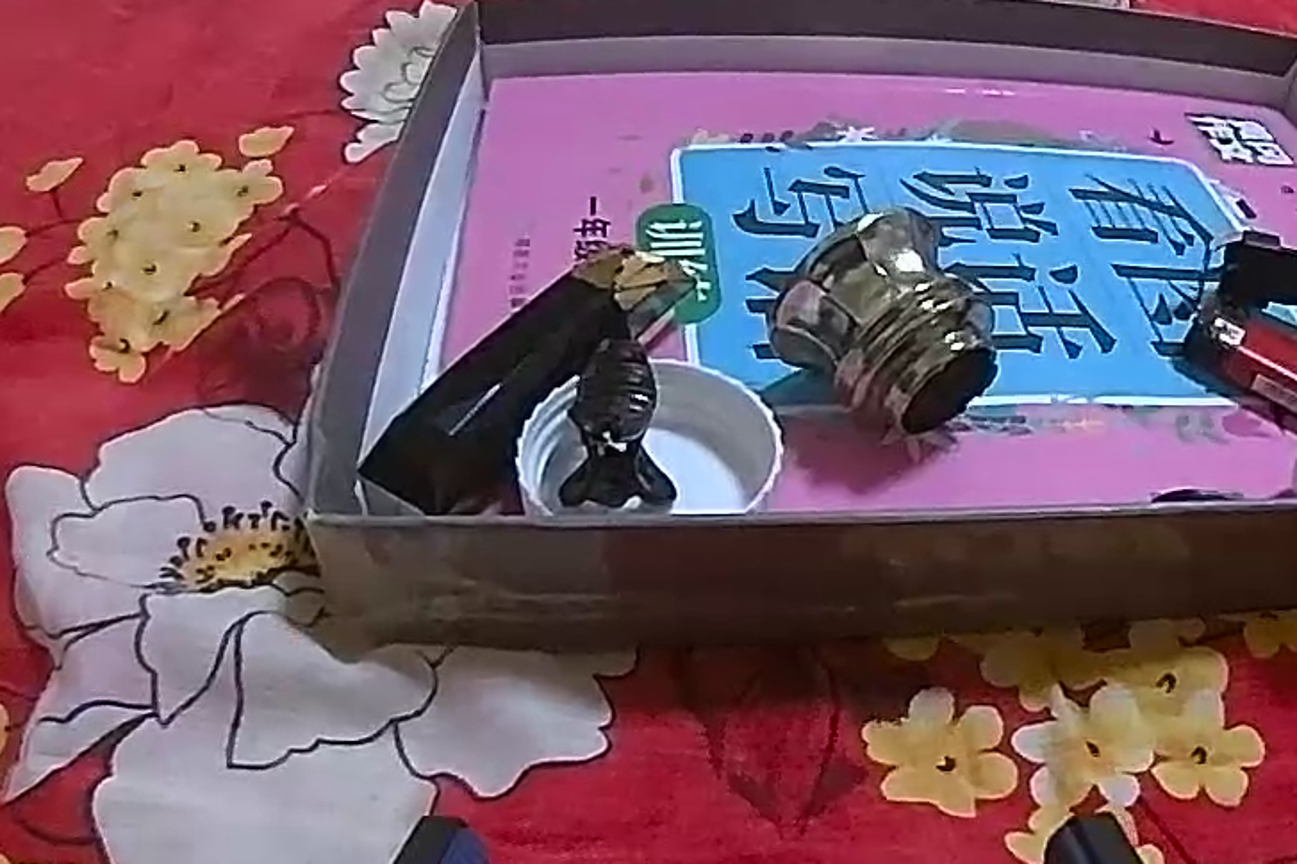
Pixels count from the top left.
Looking at the image, the black tube is positioned relative to the shallow grey box @ (964, 561) in this vertical direction: up.
If the shallow grey box @ (964, 561) were picked up and set down at the black tube, it would have traveled across the image to the left.
Horizontal move in the image needed to bring the white cap @ (723, 448) to the shallow grey box @ (964, 561): right.
Horizontally in the image, the brass fitting is, relative to the black tube, to the right.
the on-screen vertical direction for getting the shallow grey box @ (964, 561) to the brass fitting is up
